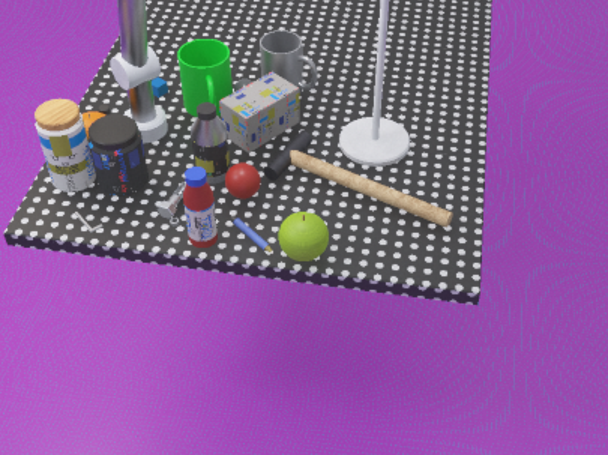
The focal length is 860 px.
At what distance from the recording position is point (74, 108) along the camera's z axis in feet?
4.329

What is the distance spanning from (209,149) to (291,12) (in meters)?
0.540

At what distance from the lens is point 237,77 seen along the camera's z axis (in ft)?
5.301

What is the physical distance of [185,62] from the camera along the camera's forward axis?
59.88 inches

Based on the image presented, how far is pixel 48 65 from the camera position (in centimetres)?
268.5

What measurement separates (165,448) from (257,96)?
29.91 inches

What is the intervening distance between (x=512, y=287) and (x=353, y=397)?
19.73 inches

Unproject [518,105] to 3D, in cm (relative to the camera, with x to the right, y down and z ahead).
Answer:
(64.2, -36.4, 254.4)

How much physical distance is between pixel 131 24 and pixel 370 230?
480mm

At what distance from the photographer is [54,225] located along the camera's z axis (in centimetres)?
134.2

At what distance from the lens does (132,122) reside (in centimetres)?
134.6

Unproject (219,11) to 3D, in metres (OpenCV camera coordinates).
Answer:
(-0.173, -0.445, 1.777)

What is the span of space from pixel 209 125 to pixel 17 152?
4.065 ft

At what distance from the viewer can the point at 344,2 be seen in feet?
5.916

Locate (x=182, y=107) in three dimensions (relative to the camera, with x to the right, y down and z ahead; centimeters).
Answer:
(-21.8, -21.6, 155.2)

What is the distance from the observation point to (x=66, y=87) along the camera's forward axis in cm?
260.4

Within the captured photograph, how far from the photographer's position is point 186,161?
4.751 ft
